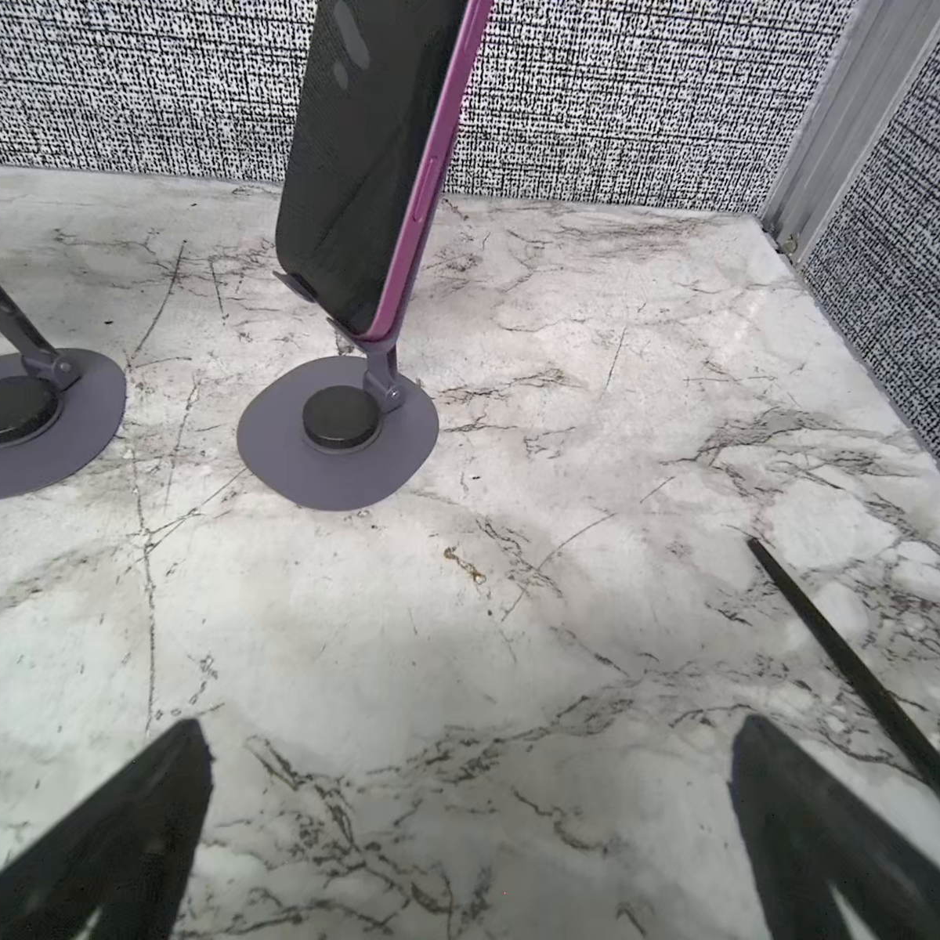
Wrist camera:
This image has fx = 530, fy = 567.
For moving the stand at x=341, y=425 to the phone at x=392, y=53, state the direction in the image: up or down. up
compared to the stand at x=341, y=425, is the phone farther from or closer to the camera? closer
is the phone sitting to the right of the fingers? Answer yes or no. no
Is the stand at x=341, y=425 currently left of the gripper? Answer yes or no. yes
